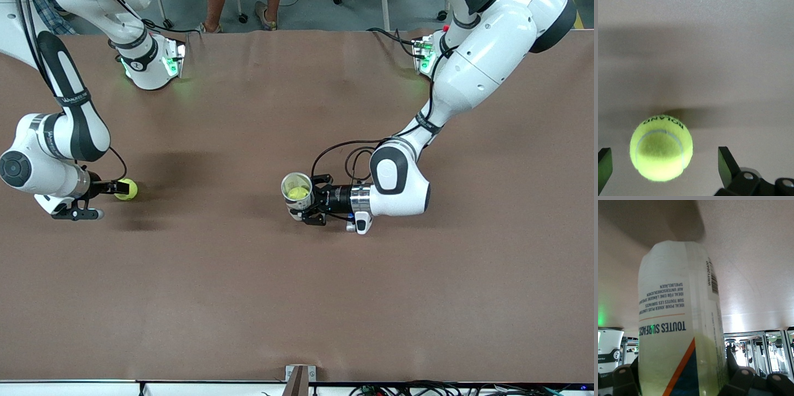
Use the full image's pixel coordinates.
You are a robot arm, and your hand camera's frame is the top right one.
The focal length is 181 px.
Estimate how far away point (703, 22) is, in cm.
17.9
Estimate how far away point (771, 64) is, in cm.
19.3
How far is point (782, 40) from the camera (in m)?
0.184
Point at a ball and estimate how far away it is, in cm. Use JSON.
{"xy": [661, 147], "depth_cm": 16.8}
